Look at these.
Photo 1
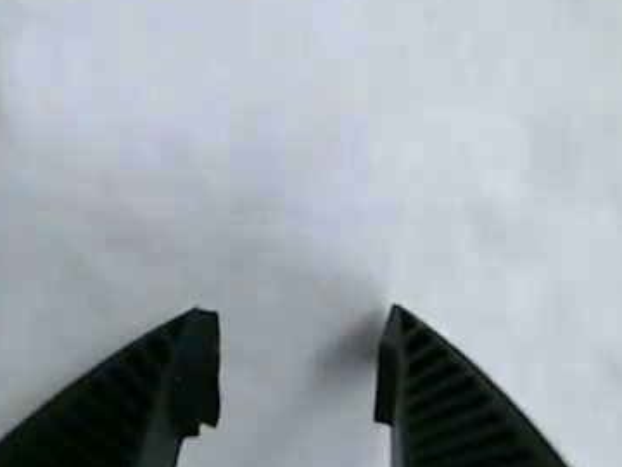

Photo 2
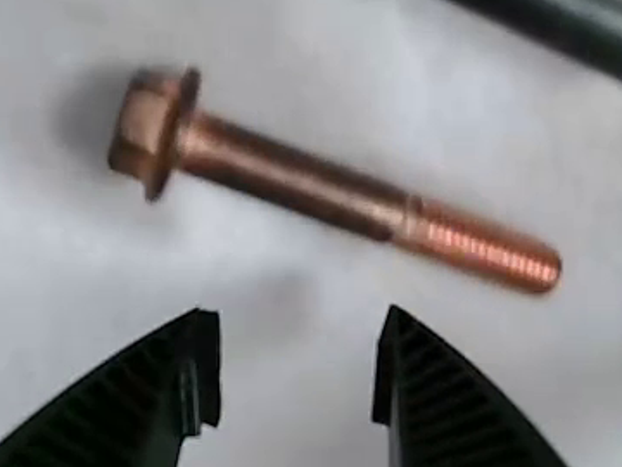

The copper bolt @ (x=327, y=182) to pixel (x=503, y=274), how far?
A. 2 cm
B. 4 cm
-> B.
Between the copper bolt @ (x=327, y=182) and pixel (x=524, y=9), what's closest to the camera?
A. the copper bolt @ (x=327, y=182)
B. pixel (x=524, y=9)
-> B.
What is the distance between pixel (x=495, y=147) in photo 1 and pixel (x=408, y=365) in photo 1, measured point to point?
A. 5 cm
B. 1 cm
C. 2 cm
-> A.
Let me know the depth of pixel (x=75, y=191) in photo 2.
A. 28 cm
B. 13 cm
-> B.
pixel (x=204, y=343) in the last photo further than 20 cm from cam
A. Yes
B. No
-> B.
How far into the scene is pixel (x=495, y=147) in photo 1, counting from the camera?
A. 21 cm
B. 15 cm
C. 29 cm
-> B.
